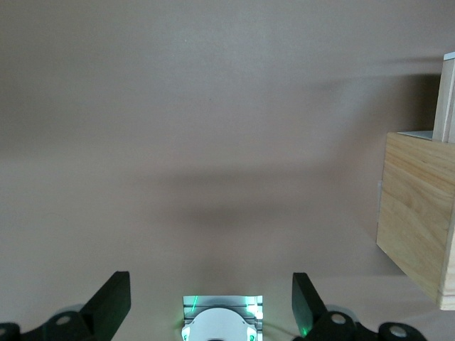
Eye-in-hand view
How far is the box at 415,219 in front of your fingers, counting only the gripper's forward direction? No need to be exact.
0.27 meters
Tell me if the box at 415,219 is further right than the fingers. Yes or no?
yes
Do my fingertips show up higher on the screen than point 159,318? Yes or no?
yes
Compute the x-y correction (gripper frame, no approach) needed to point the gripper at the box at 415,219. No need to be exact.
right: 0.31 meters / down: 0.04 meters
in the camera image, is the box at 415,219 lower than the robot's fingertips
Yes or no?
no
